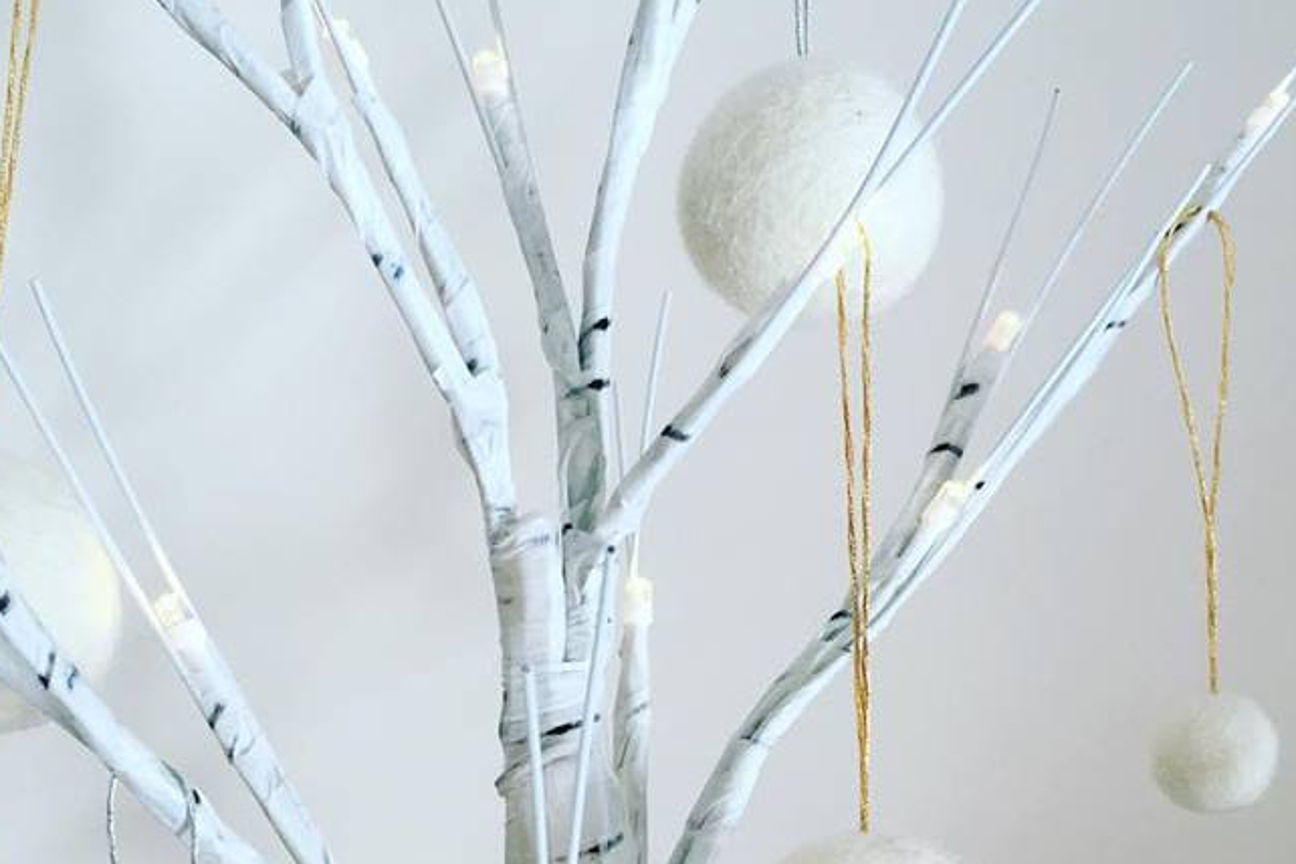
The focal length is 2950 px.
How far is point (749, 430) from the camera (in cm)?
63.9
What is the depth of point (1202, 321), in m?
0.64
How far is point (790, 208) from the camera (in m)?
0.45
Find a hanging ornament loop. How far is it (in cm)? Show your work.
Position in the image: (860, 501)
Opposite edges: (860, 223), (860, 828)
Apparent size = 828 − 223 = 605 px
Physical size ≈ 11.0 cm
Distance from the camera = focal length × physical size / apparent size = 2950 × 11.0 / 605 = 53.6 cm
